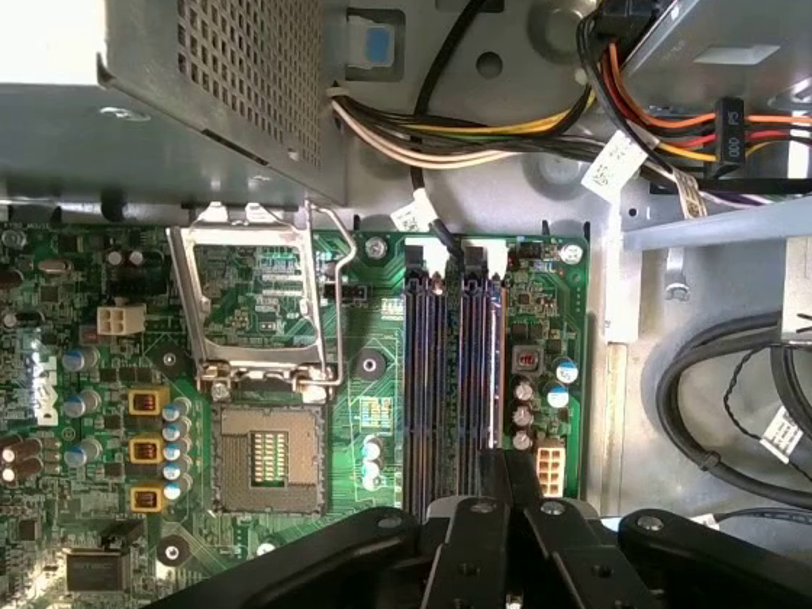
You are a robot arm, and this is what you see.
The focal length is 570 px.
Question: Any idea how wide the CPU socket at x=270, y=457 is?
A. 4.1 centimetres
B. 2.5 centimetres
C. 10.6 centimetres
D. 6.6 centimetres
Answer: A.

